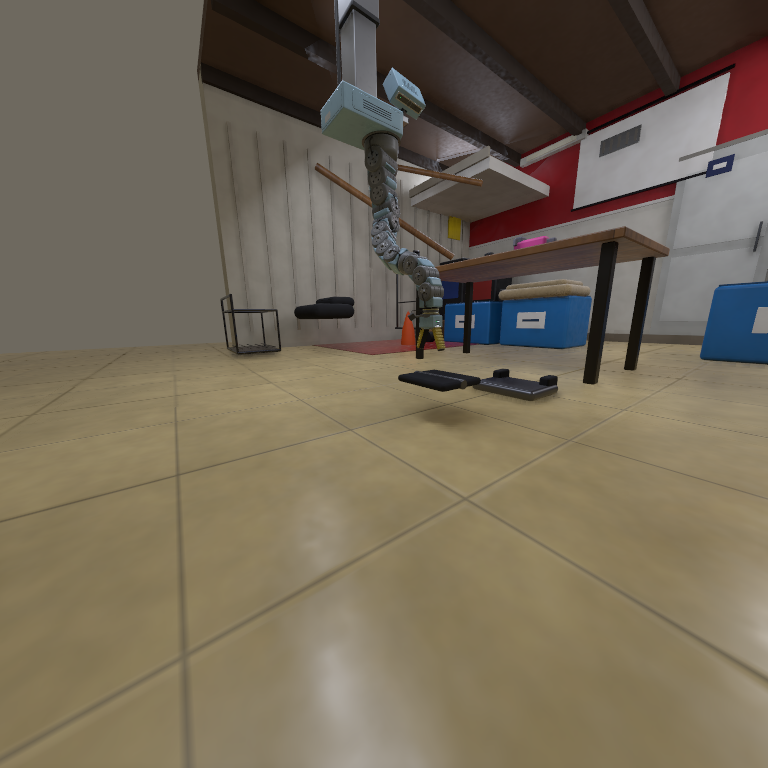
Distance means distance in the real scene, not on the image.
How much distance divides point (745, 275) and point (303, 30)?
5398mm

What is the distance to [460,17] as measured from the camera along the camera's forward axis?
269.1 centimetres

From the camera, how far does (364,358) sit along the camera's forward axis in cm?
289.4

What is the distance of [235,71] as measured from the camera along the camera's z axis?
10.835 ft

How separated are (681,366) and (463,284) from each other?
3626 millimetres

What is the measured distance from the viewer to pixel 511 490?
644mm

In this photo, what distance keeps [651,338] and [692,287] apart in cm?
71.4

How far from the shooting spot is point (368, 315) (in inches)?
197.64

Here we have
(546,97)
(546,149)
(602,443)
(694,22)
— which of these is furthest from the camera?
(546,149)

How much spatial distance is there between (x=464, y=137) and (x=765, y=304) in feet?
13.522

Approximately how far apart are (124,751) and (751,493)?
1.091 metres

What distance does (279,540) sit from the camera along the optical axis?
508 mm

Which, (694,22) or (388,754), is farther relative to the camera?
(694,22)

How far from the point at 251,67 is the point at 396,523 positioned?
4.938 metres

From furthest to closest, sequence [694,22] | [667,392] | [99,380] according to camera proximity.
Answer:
[694,22] → [99,380] → [667,392]

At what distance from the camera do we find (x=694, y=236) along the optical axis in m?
3.536

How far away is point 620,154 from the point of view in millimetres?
3984

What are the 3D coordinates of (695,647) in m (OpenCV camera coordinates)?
(0.362, 0.306, 0.335)

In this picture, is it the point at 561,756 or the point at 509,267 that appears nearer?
the point at 561,756

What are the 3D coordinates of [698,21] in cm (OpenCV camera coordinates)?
(308.0, -355.0, 282.2)

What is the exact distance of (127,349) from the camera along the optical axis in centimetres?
432.6

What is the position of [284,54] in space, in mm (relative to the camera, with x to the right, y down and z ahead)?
(-1071, -3547, 3102)

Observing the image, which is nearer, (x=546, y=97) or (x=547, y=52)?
(x=547, y=52)
